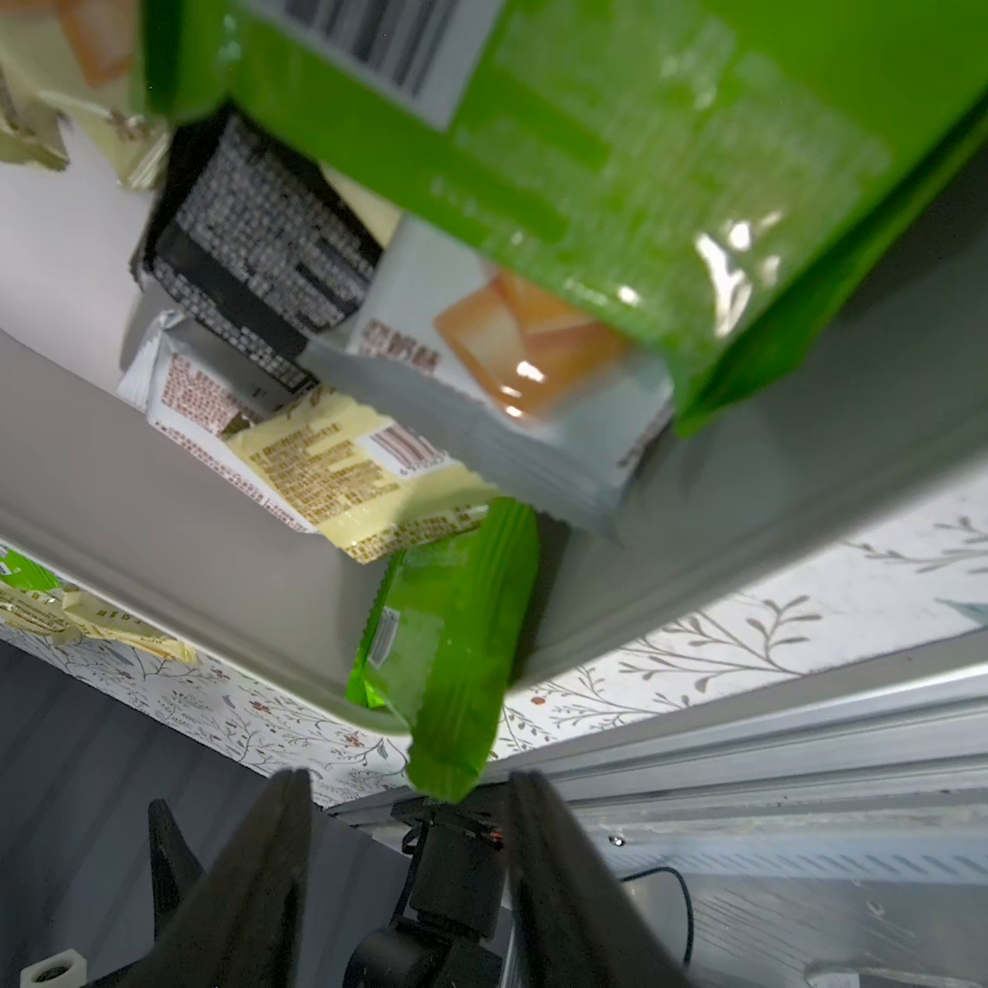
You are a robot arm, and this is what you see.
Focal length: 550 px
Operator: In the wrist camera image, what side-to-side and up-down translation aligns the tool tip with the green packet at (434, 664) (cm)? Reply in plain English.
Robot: The end effector points straight at the green packet at (434, 664) after shifting 0.3 centimetres right and 1.2 centimetres up.
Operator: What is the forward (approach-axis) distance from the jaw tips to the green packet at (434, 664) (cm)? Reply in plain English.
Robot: Ignoring sideways offset, the green packet at (434, 664) is ahead of the fingertips along the tool axis by 1.8 centimetres.
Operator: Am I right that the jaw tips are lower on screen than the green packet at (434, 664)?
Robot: Yes.
